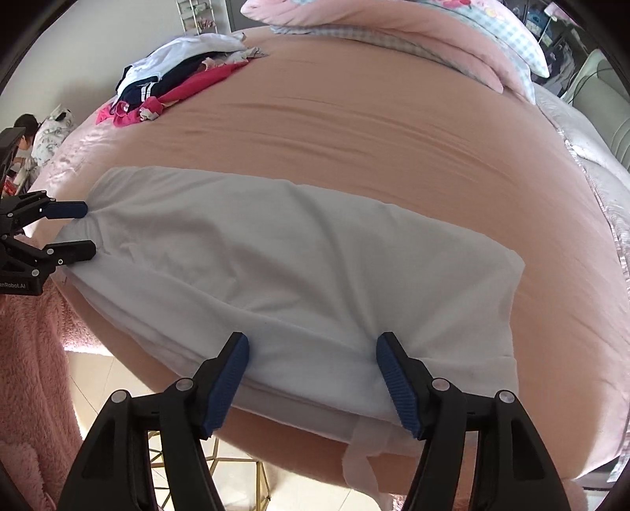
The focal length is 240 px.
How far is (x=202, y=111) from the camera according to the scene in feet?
0.899

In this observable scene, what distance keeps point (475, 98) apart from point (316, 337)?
21.11 inches

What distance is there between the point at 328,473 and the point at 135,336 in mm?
149

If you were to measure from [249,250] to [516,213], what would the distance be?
0.830ft

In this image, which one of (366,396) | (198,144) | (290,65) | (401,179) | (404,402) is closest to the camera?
(404,402)

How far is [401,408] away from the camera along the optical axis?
0.240 feet

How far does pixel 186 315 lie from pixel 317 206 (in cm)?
10.0

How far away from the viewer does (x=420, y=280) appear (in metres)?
0.123

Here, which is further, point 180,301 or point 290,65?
point 290,65

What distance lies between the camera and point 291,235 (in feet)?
0.453

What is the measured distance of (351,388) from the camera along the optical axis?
0.102m

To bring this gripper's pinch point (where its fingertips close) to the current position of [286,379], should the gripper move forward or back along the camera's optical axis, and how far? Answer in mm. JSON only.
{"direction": "back", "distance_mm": 23}

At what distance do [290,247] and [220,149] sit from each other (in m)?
0.172

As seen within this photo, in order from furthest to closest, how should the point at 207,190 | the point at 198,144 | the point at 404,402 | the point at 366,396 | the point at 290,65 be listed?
the point at 290,65 > the point at 198,144 > the point at 207,190 > the point at 366,396 > the point at 404,402

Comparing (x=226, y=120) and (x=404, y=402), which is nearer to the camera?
(x=404, y=402)

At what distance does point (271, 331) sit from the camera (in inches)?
4.53

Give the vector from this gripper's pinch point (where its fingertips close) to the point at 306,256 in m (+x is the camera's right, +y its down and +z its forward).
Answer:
(-0.006, -0.046, 0.003)

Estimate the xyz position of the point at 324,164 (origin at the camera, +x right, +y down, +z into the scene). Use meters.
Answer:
(0.008, -0.097, 0.203)

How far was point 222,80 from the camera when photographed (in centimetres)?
34.0

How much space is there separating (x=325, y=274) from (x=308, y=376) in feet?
0.173

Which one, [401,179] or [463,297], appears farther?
[401,179]

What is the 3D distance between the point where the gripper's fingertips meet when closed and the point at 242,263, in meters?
0.060

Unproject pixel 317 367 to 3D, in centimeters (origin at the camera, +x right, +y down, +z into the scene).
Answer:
(0.1, 4.4, 10.8)

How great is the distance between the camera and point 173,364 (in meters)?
0.119

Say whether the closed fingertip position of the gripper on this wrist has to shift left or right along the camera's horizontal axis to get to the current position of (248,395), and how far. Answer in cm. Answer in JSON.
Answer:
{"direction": "left", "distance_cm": 3.5}

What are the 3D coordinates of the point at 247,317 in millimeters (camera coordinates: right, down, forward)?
(-34, 22, 118)

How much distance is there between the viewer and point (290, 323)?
0.388 ft
